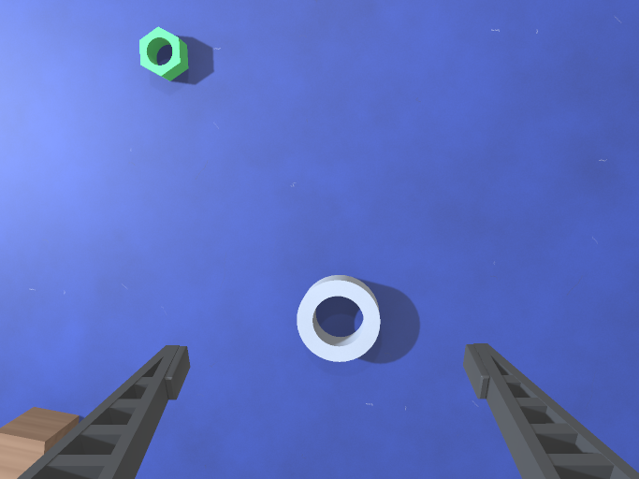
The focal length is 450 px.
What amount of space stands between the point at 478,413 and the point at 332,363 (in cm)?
10.0

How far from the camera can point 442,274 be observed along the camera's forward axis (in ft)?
0.949

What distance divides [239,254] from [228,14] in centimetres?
15.5

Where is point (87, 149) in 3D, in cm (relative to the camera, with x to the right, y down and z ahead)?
(-15.8, -6.1, 30.5)

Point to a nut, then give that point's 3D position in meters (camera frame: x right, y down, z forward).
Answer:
(155, 45), at (-0.105, -0.124, 0.287)

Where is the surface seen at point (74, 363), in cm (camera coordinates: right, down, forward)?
(-17.5, 8.9, 32.1)

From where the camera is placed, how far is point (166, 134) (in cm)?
29.8

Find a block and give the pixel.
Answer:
(27, 442)

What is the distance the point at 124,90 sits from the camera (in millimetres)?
298

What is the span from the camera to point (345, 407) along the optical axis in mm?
304

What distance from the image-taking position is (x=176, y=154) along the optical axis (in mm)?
299

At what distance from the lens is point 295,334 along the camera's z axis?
30.3cm

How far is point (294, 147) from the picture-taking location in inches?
11.45

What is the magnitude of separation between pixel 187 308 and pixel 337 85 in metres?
0.178

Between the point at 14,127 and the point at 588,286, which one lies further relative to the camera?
the point at 14,127

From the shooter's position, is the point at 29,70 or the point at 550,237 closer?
the point at 550,237

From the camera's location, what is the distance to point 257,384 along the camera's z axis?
1.013 feet

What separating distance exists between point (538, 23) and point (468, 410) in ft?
0.802
